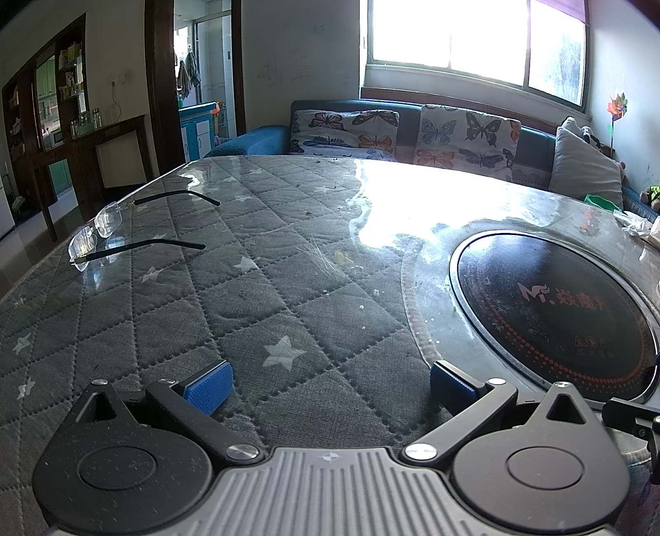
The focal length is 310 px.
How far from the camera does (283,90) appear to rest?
1.65 meters

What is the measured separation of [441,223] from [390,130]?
148.0 centimetres

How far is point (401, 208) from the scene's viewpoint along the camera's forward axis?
35.0 cm

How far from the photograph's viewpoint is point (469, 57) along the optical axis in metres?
1.83

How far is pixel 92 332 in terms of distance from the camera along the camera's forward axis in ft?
0.59

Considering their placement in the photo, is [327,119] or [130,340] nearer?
[130,340]

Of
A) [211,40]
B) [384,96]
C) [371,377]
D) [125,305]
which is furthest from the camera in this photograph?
[211,40]

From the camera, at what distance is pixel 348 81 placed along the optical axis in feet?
5.22

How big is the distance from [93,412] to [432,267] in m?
0.25

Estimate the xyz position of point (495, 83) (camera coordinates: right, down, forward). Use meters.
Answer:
(1.345, -1.705, 1.837)

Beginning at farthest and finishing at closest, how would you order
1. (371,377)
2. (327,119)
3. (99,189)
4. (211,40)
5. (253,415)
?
1. (211,40)
2. (99,189)
3. (327,119)
4. (371,377)
5. (253,415)

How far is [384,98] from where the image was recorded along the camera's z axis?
1734 mm

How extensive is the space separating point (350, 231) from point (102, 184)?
300.3 centimetres

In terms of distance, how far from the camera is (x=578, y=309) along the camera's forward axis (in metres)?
0.21

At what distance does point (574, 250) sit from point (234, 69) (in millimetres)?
2170

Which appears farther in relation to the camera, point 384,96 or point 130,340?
point 384,96

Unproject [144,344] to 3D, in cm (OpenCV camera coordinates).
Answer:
(-12.7, 3.6, 17.7)

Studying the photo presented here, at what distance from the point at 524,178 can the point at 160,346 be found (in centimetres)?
198.7

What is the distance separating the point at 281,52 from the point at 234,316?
2022 millimetres

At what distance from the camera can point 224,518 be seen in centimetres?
3.9

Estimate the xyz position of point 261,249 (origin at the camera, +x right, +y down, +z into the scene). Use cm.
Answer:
(-6.4, -3.7, 27.0)

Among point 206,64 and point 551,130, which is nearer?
point 551,130

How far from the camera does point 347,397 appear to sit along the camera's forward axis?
15.5 cm
